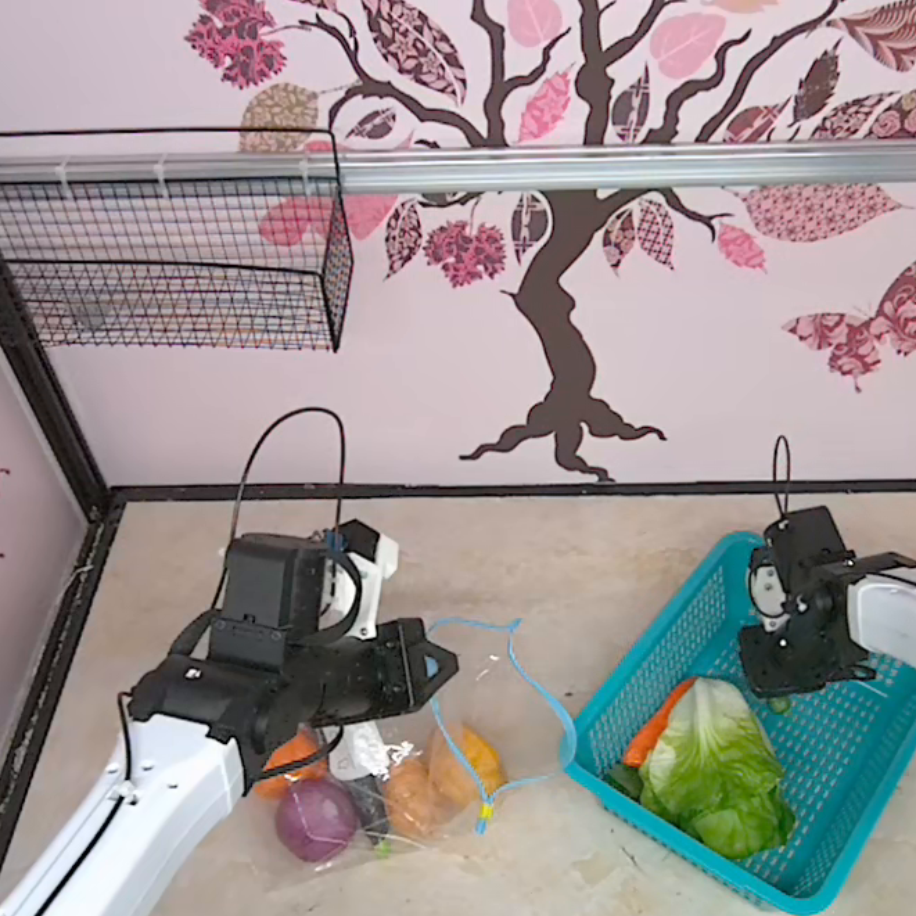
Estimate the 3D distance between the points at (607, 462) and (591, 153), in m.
0.388
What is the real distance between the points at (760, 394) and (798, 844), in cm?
53.6
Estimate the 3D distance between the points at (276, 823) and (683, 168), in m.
0.717
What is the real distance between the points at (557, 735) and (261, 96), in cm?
63.1
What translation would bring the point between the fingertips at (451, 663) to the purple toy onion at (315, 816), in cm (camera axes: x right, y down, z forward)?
-12.8, 14.4, 8.0
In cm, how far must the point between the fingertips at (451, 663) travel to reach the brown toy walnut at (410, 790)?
16.2
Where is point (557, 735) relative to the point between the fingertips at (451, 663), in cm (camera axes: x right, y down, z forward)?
8.8, 6.6, 4.6
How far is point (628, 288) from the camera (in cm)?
107.9
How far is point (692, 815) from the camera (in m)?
0.888
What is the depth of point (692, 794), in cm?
88.9
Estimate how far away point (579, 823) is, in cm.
95.3
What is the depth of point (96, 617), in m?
1.128
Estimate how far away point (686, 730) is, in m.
0.944
